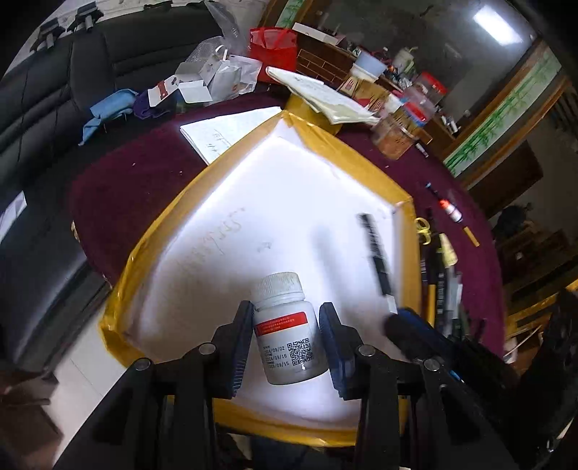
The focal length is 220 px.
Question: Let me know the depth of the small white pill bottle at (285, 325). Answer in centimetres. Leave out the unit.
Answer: 9.6

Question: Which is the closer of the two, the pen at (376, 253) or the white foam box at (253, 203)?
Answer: pen

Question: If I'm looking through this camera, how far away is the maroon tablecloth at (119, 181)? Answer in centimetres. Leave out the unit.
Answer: 17.0

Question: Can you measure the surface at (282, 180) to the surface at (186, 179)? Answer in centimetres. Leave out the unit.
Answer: 10.6

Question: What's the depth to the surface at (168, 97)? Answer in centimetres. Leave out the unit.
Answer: 58.9

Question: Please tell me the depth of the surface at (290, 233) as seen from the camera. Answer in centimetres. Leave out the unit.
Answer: 21.3

